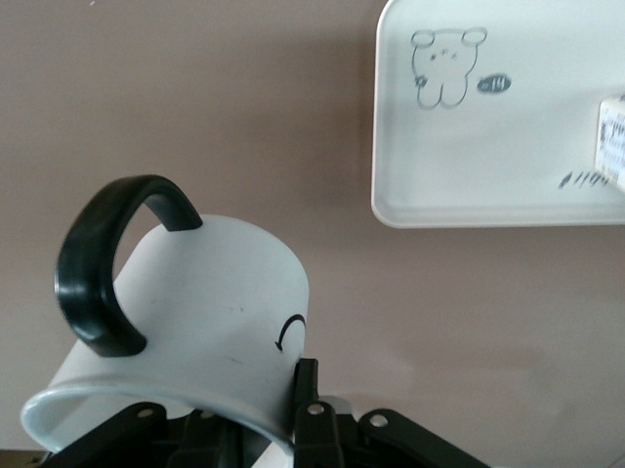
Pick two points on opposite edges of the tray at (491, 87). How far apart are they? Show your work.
True size ≈ 19.8 cm
Opposite edges: (374, 114), (598, 114)
Size in pixels = 598 - 374 = 224 px
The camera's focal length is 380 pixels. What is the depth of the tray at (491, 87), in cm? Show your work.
Distance = focal length × true size / size in pixels = 380 × 19.8 / 224 = 33.6 cm
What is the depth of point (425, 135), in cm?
35.0
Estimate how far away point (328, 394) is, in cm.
60.2
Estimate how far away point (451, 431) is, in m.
0.659
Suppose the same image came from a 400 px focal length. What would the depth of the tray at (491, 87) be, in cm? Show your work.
Distance = focal length × true size / size in pixels = 400 × 19.8 / 224 = 35.4 cm
